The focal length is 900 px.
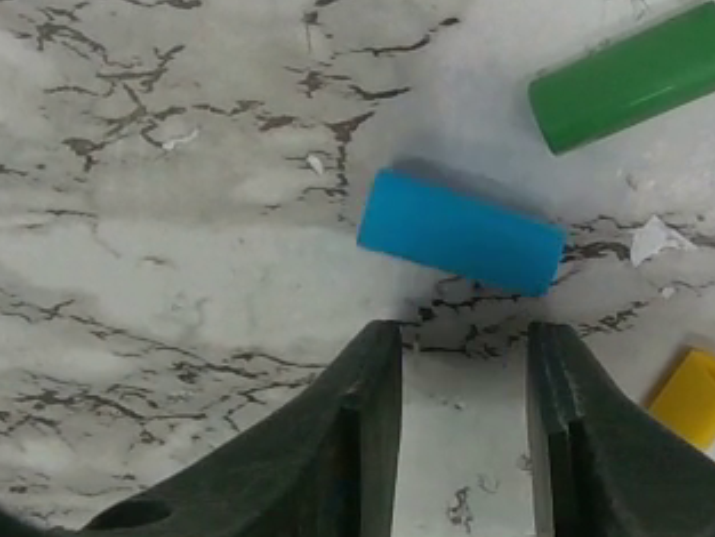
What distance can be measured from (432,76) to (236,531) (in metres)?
0.09

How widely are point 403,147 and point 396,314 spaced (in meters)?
0.03

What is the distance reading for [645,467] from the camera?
3.26 inches

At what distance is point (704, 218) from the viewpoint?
14.0 centimetres

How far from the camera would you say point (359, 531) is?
0.10 meters

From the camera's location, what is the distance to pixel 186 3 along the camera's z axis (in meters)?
0.14

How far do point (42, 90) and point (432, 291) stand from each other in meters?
0.07

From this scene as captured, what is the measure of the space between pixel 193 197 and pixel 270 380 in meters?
0.04

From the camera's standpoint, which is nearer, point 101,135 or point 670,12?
point 670,12

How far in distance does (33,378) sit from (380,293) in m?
0.07

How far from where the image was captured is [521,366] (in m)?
0.16

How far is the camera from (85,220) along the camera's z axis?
156mm

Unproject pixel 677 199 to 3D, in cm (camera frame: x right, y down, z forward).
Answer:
(5.2, -1.1, 13.9)

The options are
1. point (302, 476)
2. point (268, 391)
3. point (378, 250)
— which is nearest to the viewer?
point (302, 476)

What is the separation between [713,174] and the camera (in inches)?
5.37

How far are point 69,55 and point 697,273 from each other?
0.345ft

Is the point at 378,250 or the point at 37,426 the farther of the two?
the point at 37,426

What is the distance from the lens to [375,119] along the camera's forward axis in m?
0.14

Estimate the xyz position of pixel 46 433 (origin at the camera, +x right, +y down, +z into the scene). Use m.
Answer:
(-0.056, 0.030, 0.178)

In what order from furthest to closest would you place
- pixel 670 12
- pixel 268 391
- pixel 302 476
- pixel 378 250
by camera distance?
1. pixel 268 391
2. pixel 378 250
3. pixel 670 12
4. pixel 302 476

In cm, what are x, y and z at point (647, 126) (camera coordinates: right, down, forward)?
(4.5, -2.2, 13.4)

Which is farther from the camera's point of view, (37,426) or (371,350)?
(37,426)

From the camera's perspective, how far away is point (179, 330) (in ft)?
0.54
